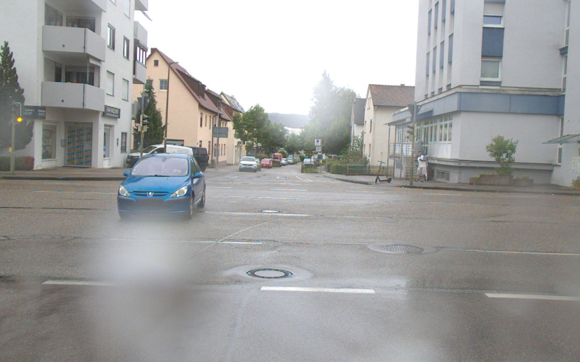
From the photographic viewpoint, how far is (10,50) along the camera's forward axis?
2972 cm

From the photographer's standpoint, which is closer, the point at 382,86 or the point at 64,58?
the point at 64,58

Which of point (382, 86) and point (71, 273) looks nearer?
point (71, 273)

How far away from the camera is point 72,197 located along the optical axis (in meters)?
18.8

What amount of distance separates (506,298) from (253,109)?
222 feet

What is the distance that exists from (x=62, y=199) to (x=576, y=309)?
15.5 m

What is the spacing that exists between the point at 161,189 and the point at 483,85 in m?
23.6

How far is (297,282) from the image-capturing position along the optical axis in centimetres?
849

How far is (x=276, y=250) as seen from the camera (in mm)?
10799

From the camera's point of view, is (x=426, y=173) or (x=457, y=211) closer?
(x=457, y=211)

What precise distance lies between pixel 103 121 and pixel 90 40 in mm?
5626

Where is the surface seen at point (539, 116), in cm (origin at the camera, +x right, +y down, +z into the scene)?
(1359, -338, 3269)

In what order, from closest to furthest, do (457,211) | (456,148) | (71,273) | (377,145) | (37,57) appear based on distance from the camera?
(71,273), (457,211), (37,57), (456,148), (377,145)

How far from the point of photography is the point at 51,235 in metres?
12.1

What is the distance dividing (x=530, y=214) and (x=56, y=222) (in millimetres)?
12652

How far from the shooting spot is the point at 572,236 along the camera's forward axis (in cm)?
1332

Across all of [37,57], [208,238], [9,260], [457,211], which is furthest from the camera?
[37,57]

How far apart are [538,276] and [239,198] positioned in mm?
11936

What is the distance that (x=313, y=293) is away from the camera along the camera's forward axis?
306 inches

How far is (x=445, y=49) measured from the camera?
3673 cm

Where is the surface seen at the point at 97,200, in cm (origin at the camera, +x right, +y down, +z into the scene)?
(-598, 56, 1884)

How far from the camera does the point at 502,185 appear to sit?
2840 cm

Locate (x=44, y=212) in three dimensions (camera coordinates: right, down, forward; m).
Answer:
(-6.31, 0.76, 15.53)
